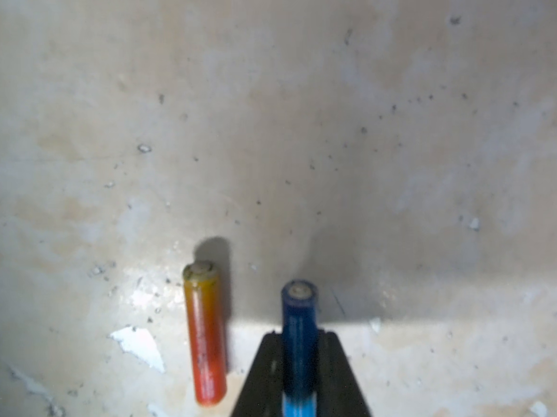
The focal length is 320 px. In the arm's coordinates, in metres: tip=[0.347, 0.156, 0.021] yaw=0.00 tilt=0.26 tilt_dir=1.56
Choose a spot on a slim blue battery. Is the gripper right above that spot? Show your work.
Slim blue battery: at (299, 309)
Going straight down, the gripper lands at: (286, 353)
Gap right in the picture ≈ 0.004 m
Gap up in the picture ≈ 0.018 m
Picture right, in the arm's axes = (cos(yaw), sin(yaw)) = (cos(0.00), sin(0.00)) = (1.000, 0.000)
Picture up, in the arm's axes = (-sin(yaw), cos(yaw)) = (0.000, 1.000)
Move = gap right * picture right + gap up * picture up = 0.004 * (1.000, 0.000) + 0.018 * (0.000, 1.000) = (0.004, 0.018) m
Target = tip + move = (0.347, 0.156) + (0.004, 0.018) = (0.351, 0.174) m
Distance to move = sqrt(0.004^2 + 0.018^2) = 0.018 m
Lined up (within 0.02 m)? 0.018 < 0.02, so yes
